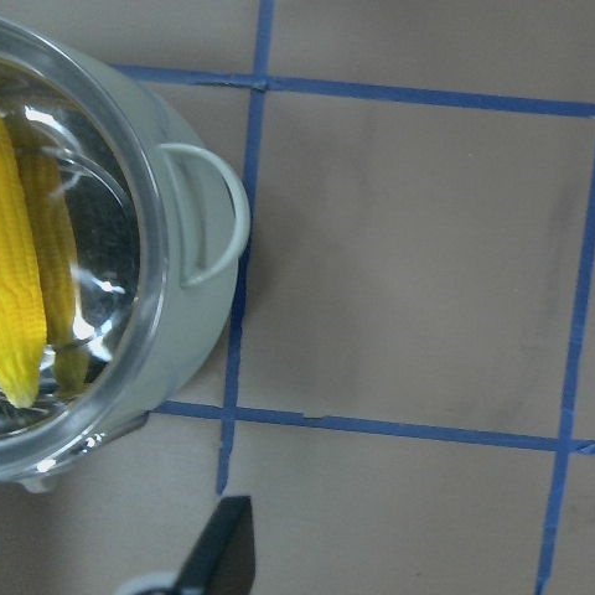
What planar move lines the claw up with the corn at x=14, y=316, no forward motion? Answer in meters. left: 0.227 m, up: 0.030 m
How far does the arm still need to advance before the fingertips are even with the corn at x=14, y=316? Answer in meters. approx. 0.174 m
